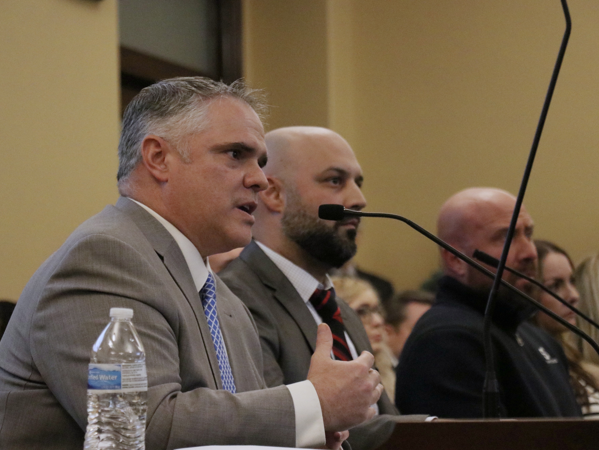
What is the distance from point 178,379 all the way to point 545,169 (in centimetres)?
953

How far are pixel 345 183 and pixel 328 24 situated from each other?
7381mm

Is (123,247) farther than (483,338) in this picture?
No

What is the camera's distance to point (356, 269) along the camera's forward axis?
36.9 ft

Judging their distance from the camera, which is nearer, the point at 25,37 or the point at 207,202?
the point at 207,202

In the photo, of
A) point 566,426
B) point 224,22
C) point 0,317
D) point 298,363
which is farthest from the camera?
point 224,22

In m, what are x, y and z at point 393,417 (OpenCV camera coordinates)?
(0.20, 0.41, 3.32)

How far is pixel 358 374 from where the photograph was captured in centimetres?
277

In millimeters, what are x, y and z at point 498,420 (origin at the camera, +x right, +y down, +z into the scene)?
(355, 349, 2804)

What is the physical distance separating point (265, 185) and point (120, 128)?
4.98 meters

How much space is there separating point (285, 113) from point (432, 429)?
9645mm

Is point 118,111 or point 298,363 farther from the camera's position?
point 118,111

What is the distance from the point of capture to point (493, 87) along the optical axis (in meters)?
12.4

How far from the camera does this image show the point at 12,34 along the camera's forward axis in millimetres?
7231

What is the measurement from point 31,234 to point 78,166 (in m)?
0.59

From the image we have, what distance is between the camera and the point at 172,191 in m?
3.37

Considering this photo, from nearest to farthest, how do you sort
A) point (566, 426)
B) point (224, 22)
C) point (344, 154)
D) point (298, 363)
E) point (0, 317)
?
1. point (566, 426)
2. point (298, 363)
3. point (344, 154)
4. point (0, 317)
5. point (224, 22)

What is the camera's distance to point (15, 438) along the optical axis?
2637mm

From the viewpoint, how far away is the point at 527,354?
567 cm

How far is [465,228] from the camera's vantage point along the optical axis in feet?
19.2

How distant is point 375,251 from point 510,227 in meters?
9.68

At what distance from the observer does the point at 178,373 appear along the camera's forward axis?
2.74m

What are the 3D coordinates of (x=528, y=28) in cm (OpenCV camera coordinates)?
(178, -152, 1218)
